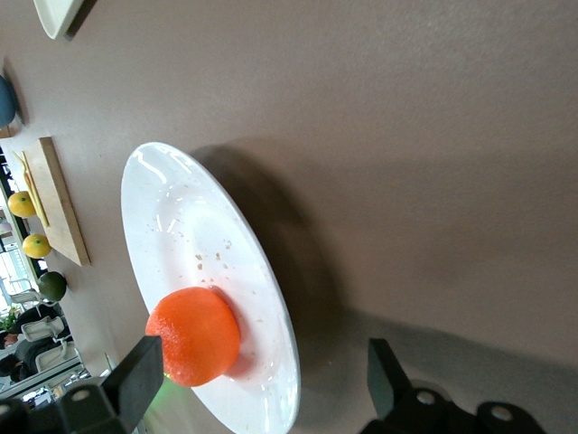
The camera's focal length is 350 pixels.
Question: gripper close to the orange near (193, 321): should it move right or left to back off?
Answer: right

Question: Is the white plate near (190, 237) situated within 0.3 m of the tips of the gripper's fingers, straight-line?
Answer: Yes

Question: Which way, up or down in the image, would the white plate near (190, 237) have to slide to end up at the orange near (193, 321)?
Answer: down

